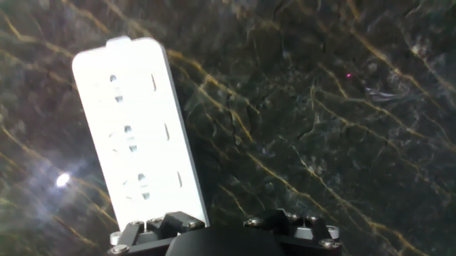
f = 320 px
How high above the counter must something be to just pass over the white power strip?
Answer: 0.031 m
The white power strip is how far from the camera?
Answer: 0.264 m
